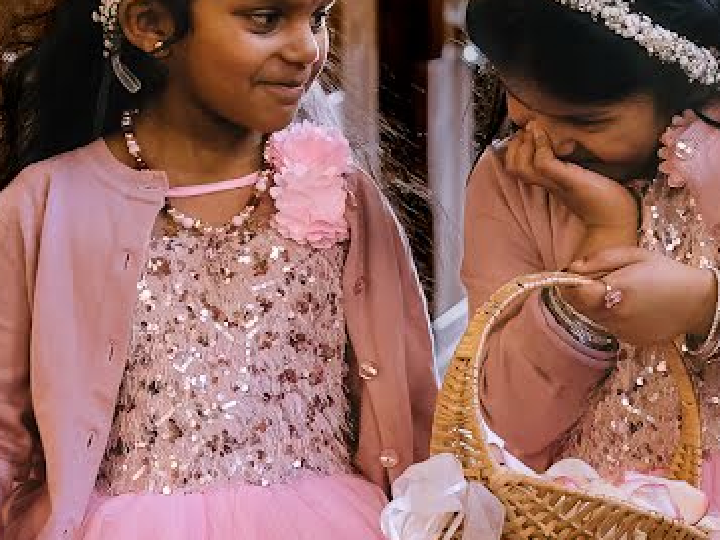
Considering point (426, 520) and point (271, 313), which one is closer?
point (426, 520)

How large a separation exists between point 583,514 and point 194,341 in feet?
2.14

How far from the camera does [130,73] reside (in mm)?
2732

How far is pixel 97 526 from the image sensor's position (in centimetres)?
266

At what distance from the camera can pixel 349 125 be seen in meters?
2.95

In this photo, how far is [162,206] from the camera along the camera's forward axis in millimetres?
2712

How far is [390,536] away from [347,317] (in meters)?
0.47

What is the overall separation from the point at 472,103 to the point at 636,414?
1.47ft

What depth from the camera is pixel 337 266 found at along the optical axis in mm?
2775

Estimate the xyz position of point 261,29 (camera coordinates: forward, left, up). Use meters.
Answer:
(2.66, 0.11, 0.26)

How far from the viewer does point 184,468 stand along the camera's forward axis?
2702mm

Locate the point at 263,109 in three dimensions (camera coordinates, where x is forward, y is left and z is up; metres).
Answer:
(2.67, 0.11, 0.18)

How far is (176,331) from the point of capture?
271 cm

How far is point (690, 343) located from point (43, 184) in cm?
75

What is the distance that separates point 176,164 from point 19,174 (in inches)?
7.0

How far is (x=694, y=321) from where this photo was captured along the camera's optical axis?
8.03 feet

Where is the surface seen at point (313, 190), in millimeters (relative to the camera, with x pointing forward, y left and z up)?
(2725, 52, 89)

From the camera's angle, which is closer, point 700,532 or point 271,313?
point 700,532

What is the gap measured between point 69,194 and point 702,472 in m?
0.76

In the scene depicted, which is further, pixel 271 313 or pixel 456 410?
pixel 271 313

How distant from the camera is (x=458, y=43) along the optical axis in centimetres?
664
